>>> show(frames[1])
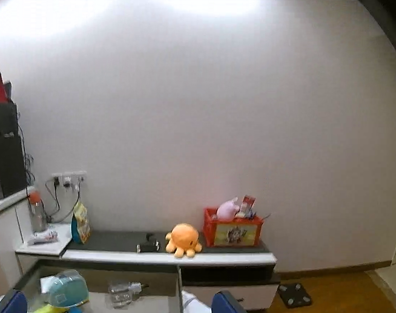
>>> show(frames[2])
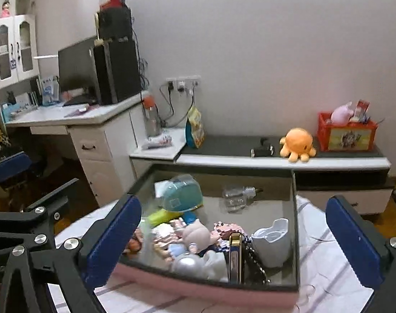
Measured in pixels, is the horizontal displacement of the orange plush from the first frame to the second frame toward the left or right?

Right.

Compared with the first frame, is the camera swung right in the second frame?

No.

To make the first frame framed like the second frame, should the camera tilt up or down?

Down.

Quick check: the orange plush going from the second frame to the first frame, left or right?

Left.

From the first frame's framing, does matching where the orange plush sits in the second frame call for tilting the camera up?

No.

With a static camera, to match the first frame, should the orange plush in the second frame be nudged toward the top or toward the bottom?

Toward the bottom.

